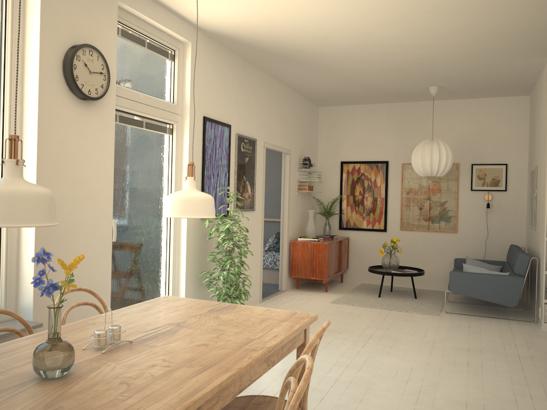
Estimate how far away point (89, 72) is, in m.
3.157
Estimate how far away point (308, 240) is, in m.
6.866
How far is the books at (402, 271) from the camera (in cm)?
645.6
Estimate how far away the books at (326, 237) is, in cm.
743.9
